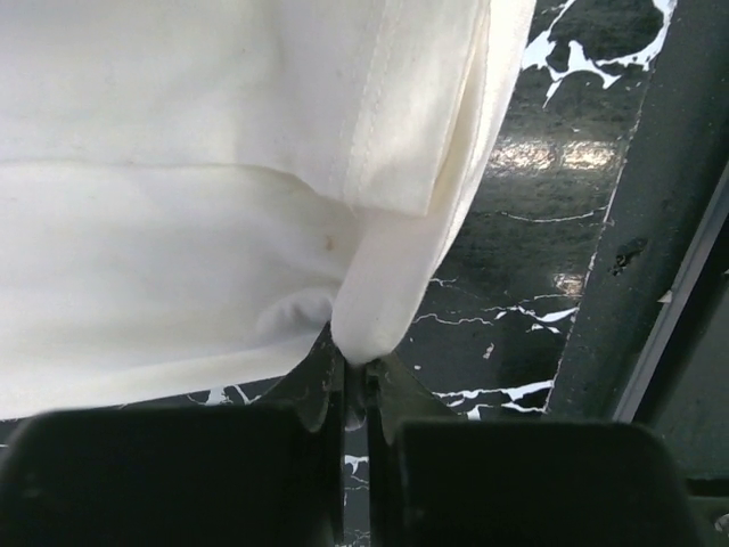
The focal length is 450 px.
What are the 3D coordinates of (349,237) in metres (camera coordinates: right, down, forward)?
(-0.005, -0.011, 0.127)

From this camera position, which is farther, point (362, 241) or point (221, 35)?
point (362, 241)

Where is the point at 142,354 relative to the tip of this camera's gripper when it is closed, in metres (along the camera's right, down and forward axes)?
(-0.076, 0.008, 0.005)

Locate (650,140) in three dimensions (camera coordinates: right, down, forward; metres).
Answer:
(0.087, -0.042, 0.134)

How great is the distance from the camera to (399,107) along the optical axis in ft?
0.338

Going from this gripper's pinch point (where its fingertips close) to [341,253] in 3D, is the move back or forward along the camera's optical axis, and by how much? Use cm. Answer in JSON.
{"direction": "back", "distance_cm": 1.9}

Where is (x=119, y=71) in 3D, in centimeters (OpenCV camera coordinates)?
(-6.0, -5.0, 10.6)

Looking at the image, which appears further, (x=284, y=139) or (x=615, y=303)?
(x=615, y=303)

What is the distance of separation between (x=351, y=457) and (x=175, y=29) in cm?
16.9

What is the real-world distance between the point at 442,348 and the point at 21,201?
0.458 feet

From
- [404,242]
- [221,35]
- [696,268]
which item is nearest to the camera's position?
[221,35]

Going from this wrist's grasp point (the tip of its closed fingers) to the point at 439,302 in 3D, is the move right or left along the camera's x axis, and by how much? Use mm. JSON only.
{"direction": "right", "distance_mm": 26}

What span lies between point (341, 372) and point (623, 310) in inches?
4.70

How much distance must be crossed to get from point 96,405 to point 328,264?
11.1cm

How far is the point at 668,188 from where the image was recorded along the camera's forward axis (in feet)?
0.465

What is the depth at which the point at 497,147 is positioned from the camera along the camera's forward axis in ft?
0.395

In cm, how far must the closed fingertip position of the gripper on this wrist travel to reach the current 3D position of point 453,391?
4.8

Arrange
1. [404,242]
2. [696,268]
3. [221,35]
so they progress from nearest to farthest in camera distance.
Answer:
1. [221,35]
2. [404,242]
3. [696,268]

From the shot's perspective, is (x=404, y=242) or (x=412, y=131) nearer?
(x=412, y=131)

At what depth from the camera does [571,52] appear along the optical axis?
108 mm

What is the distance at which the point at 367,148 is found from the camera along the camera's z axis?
4.24 inches

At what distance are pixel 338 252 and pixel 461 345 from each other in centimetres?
6.0

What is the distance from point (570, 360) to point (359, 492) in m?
0.113

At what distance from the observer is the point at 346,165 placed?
111 mm

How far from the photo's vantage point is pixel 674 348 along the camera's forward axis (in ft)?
0.532

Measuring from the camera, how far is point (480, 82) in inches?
4.11

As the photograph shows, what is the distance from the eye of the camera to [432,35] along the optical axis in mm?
97
